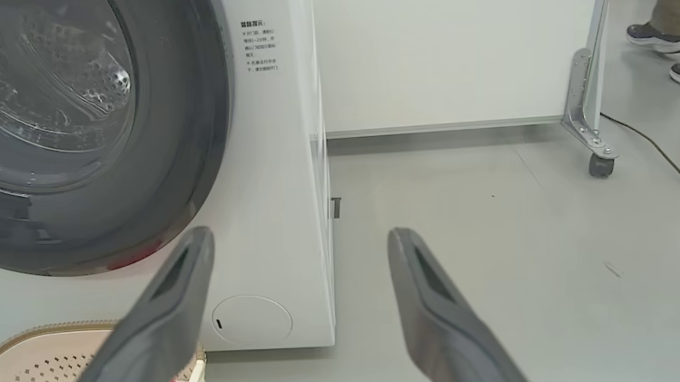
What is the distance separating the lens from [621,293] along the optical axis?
711 millimetres

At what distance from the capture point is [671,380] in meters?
0.57

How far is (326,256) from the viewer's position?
0.58 m

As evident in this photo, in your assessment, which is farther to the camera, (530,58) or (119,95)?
(530,58)

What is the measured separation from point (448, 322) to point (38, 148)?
0.54 m

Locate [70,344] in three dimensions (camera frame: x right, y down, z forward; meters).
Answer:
(-0.347, 0.196, 0.514)

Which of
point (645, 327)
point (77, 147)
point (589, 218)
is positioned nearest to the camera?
point (77, 147)

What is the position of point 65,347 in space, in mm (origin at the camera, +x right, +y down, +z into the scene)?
(-354, 202, 515)

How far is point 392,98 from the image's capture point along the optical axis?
1.09m

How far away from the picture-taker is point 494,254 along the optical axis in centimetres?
81.5

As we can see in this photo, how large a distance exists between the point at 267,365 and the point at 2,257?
0.38 m

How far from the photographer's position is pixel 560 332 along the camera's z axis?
25.72 inches

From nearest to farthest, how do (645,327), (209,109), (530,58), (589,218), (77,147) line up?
(209,109)
(77,147)
(645,327)
(589,218)
(530,58)

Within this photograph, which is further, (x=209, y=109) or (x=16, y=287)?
(x=16, y=287)

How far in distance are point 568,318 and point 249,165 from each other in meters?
0.53

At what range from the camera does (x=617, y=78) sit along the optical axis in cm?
151.6

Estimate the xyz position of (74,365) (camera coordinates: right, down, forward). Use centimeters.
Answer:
(-34.9, 22.8, 52.4)

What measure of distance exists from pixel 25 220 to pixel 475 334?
0.53 meters

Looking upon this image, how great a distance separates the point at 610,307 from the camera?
689 mm

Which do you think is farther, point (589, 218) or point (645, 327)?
point (589, 218)

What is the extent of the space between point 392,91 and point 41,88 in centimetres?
77.6

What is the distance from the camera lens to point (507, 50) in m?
1.04

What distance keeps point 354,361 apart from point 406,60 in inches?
27.17
